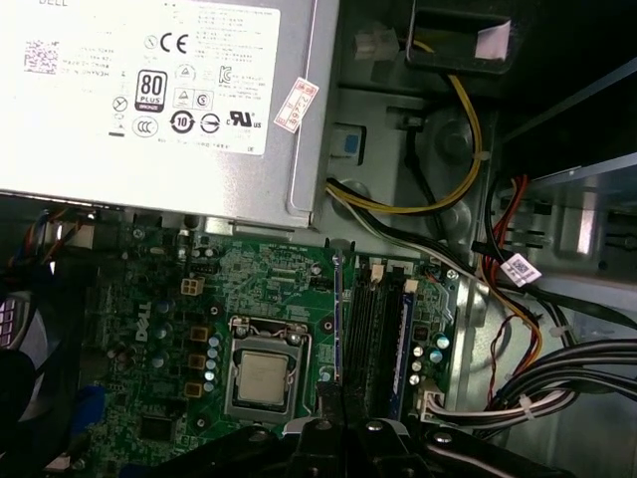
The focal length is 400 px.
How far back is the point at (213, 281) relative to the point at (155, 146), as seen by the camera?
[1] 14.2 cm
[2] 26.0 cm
1
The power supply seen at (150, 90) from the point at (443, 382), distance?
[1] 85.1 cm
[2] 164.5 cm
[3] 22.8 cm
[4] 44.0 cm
3
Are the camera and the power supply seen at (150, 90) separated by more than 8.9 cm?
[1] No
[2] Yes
2
